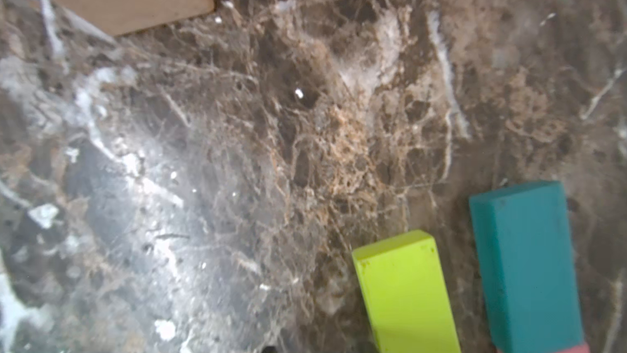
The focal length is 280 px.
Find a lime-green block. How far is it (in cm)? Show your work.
Position in the image: (407, 319)
Opposite edges: (372, 333), (451, 312)
Span in the image = √((451 − 372)² + (333 − 312)²) = 82 px
Real span ≈ 3.1 cm
Depth = focal length × real span / span in the image = 280 × 3.1 / 82 = 10.6 cm
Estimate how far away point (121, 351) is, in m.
0.115
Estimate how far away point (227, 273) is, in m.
0.114
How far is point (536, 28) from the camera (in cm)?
11.0
